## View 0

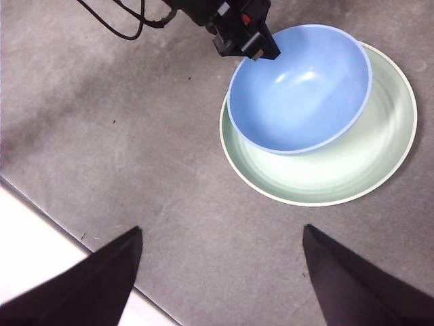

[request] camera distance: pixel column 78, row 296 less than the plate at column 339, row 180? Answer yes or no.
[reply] Yes.
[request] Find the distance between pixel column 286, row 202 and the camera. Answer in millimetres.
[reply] 313
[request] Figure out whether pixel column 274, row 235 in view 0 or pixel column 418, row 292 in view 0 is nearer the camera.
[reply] pixel column 418, row 292 in view 0
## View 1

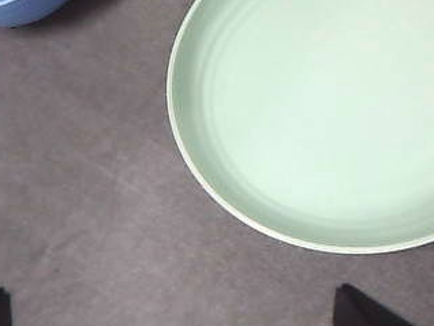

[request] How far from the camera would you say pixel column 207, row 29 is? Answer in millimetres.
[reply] 376
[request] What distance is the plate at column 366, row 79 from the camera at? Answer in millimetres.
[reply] 357
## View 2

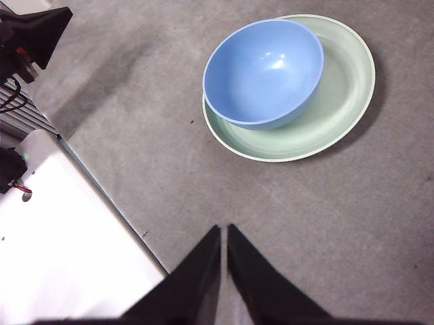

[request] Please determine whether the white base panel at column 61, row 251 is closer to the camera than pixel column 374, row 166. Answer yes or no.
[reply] No.
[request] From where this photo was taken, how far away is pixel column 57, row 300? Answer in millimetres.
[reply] 382
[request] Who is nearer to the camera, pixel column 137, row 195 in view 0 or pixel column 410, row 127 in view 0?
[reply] pixel column 410, row 127 in view 0
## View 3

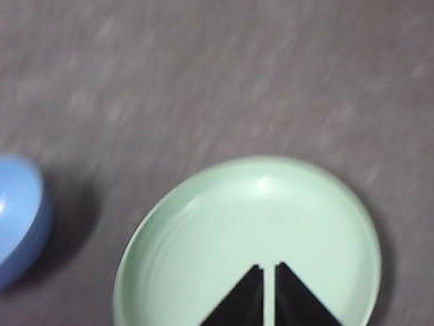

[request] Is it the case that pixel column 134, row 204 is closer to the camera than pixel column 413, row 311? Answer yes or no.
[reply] No.
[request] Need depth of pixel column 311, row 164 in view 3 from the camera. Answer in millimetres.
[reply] 447
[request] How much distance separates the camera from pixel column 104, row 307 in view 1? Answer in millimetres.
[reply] 340
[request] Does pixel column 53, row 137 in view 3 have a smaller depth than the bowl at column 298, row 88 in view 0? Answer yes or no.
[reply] No.
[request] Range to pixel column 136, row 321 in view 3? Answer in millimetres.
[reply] 384
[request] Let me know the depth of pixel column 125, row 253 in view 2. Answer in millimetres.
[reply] 375
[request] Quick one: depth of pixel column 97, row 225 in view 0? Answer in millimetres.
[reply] 381
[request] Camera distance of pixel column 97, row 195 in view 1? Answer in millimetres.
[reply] 364
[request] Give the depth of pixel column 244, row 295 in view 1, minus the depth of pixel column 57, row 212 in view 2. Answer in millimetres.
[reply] -105
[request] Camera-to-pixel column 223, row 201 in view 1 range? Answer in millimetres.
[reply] 331
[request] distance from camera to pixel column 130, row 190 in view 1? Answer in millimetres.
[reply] 362
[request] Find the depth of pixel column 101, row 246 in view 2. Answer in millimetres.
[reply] 389
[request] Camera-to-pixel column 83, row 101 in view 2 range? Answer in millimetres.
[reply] 505
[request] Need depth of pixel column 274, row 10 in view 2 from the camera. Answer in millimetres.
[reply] 441
